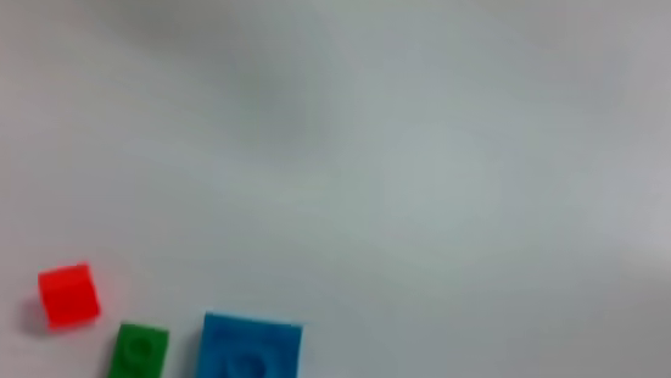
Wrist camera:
Suppose someone mistakenly exchanged the positions of the blue block at (249, 357) and the red block at (67, 290). Would the blue block at (249, 357) end up on the right or left of the red block at (67, 290) from this camera's view? left
If a report wrongly lists one of the blue block at (249, 357) or the red block at (67, 290) as the smaller, which one does it list? the blue block
To switch this shot from landscape to portrait, suppose you rotate it a quarter turn to the right, clockwise. Would the blue block at (249, 357) then sit below or above the green block at (140, 345)? below
Photographed from the same distance, which would take up more pixels in the image, the blue block at (249, 357) or the red block at (67, 290)? the blue block
For someone behind the camera facing the same way, is the red block at (67, 290) on their right-hand side? no
